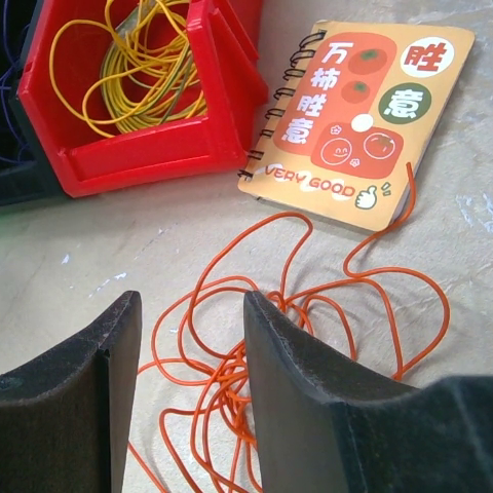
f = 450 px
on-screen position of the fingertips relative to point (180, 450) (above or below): Above
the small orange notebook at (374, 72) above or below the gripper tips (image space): Above
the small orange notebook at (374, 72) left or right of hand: Right
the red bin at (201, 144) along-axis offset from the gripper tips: 3.9 inches
